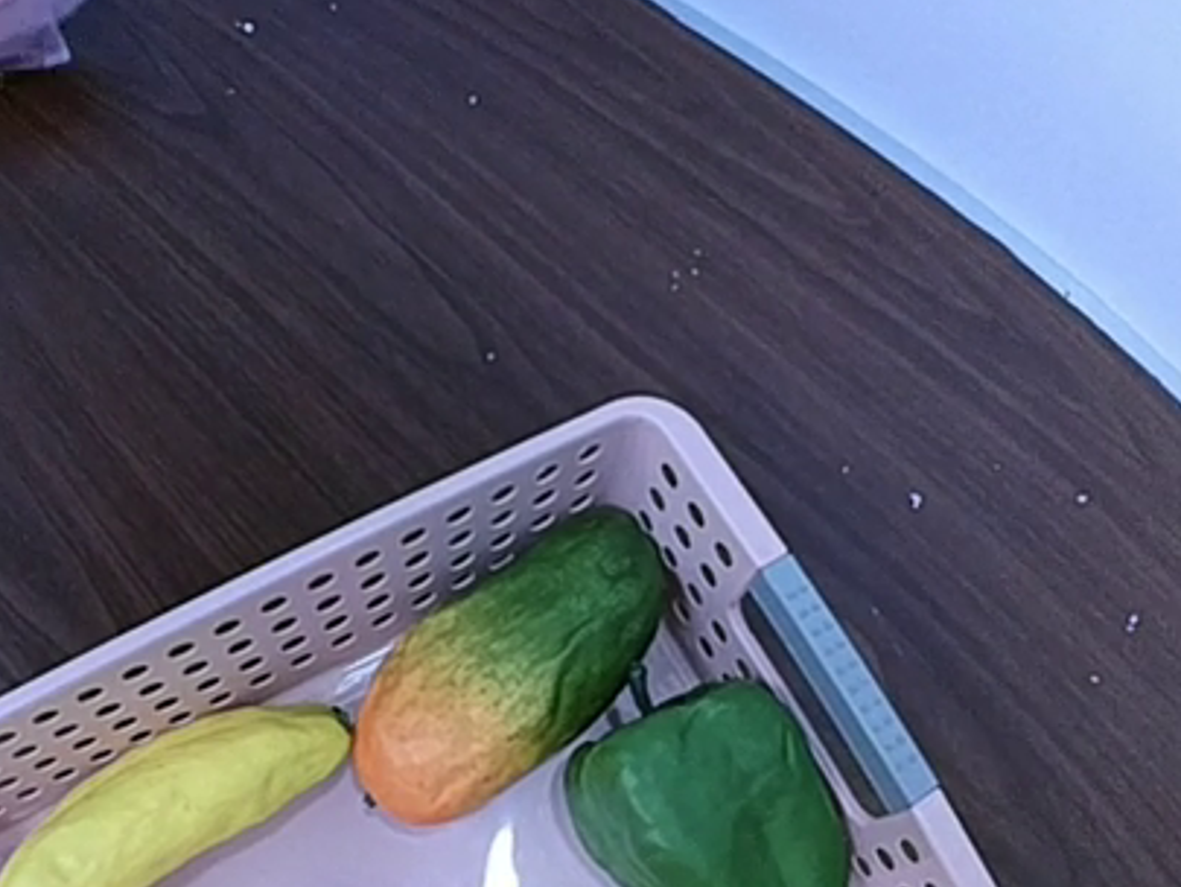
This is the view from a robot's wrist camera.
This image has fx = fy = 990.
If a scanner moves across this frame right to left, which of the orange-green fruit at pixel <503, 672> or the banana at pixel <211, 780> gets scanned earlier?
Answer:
the orange-green fruit
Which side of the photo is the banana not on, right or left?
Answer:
right
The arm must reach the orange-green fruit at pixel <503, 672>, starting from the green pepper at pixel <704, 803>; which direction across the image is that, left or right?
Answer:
left
